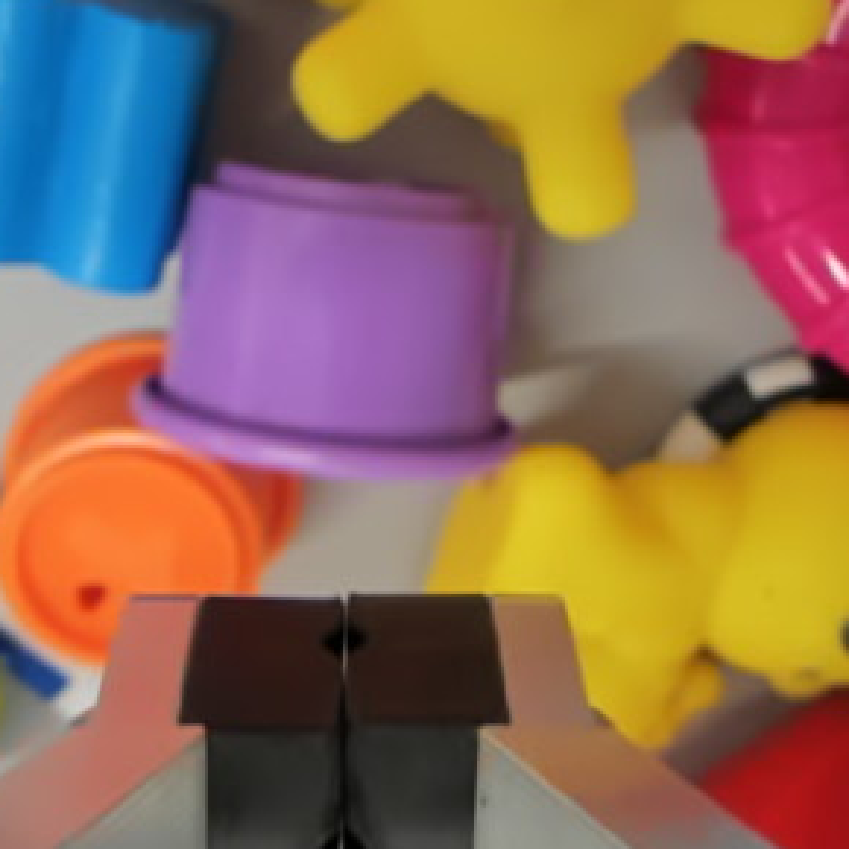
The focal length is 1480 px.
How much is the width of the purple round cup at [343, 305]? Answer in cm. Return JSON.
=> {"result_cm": 4.6}
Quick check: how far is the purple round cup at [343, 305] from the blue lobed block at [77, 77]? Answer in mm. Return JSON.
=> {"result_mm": 50}
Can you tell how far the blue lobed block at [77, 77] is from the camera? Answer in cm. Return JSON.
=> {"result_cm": 20.8}
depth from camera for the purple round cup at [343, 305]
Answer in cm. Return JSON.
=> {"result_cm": 19.9}
